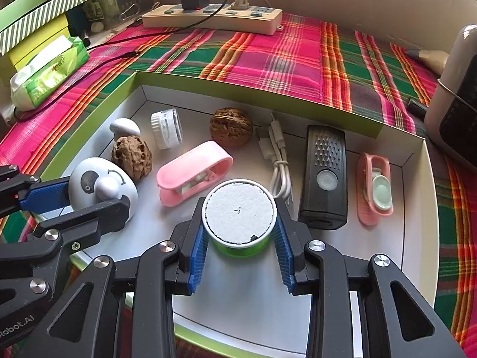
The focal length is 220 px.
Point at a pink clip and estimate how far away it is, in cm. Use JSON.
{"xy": [195, 171], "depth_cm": 12.0}
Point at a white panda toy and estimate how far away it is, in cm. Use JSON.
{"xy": [96, 180], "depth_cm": 10.3}
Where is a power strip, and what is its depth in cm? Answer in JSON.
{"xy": [263, 20], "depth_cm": 28.2}
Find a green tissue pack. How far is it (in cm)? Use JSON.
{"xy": [62, 64], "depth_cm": 22.9}
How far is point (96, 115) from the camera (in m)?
0.142
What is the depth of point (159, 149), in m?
0.159
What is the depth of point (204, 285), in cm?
10.2
